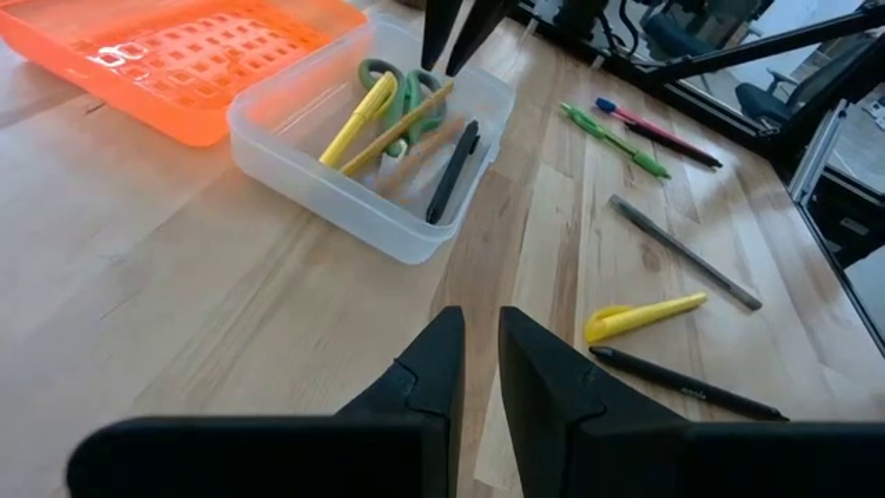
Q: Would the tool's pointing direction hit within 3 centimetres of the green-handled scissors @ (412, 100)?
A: No
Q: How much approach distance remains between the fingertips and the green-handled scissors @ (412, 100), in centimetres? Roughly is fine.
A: 27
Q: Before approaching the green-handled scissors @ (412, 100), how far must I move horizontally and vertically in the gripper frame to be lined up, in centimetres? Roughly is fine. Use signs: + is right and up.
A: (-4, 5)
